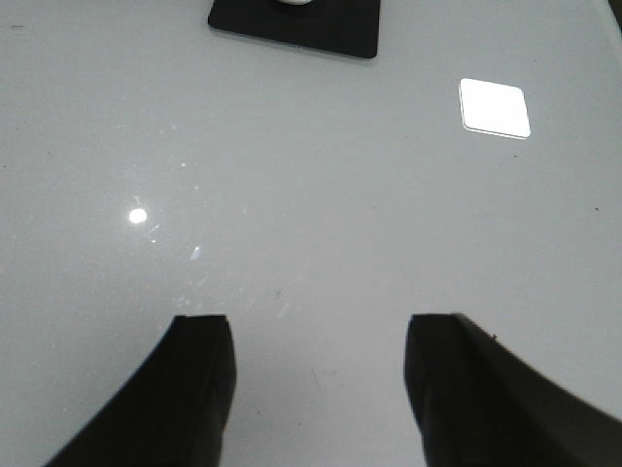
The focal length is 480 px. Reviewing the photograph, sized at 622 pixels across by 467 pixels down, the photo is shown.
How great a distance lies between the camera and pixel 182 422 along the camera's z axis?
3.03 inches

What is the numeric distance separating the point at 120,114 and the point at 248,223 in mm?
142

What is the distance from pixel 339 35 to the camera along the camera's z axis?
18.66 inches

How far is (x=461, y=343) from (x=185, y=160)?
307 mm

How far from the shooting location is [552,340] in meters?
0.334

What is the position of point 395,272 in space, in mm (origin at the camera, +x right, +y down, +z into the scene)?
(63, 36, 344)

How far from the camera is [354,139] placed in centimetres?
40.7

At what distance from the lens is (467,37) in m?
0.506

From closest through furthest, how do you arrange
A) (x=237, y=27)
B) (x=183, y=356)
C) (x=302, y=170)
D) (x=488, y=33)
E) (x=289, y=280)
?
(x=183, y=356)
(x=289, y=280)
(x=302, y=170)
(x=237, y=27)
(x=488, y=33)

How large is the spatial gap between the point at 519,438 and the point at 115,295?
28.0 cm

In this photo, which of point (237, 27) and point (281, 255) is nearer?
point (281, 255)

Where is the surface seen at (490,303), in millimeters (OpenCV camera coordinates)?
(130, 57, 342)

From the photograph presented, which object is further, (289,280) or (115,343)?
(289,280)

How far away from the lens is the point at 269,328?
0.309 meters

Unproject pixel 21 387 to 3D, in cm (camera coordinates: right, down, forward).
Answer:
(-16.1, 9.3, 27.1)

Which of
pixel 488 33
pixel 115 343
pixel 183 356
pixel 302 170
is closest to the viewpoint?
pixel 183 356

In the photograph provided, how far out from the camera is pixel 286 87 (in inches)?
16.86

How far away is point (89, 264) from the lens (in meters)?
0.315

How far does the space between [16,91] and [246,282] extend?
0.802ft

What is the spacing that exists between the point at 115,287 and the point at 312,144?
18.8 cm

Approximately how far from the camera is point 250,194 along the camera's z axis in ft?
1.188

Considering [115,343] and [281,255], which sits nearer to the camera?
[115,343]

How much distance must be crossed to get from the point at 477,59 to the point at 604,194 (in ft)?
0.586
